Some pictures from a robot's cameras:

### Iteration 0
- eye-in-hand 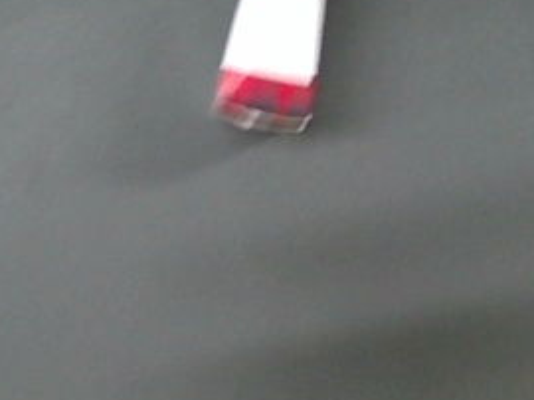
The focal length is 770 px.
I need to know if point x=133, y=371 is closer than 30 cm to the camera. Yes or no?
No.

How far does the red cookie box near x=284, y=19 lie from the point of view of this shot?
32 cm, roughly.

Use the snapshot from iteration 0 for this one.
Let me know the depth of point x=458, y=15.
Its depth is about 43 cm.


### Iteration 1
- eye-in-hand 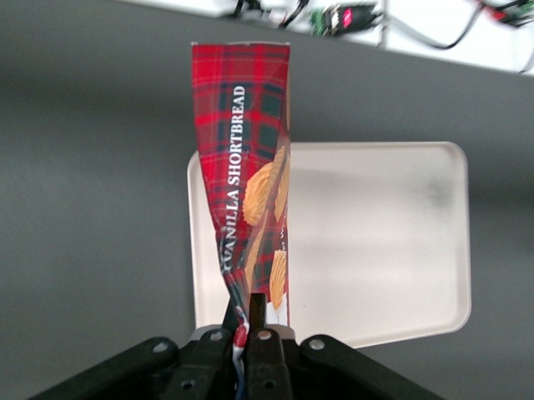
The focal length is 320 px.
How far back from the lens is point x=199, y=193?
Close to 38 cm.

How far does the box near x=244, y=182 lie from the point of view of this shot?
The camera is 13 cm from the box near x=244, y=182.

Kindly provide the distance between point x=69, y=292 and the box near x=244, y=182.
Around 32 cm.

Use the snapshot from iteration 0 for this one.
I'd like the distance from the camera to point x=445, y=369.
It's 45 cm away.

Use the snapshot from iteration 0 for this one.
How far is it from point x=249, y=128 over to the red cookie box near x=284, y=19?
Roughly 11 cm.

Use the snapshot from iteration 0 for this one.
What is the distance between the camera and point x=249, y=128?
Point x=249, y=128 sits about 43 cm away.

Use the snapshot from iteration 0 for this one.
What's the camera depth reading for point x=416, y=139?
Somewhere near 44 cm.

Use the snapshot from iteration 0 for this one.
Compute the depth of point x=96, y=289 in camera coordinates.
43 cm or so.

